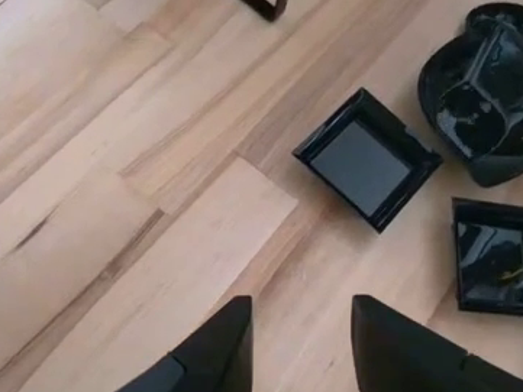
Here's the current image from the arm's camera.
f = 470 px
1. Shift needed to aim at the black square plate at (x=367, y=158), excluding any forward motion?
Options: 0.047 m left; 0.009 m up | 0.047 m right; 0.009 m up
0.047 m right; 0.009 m up
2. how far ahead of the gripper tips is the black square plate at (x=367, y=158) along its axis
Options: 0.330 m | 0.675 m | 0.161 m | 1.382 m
0.161 m
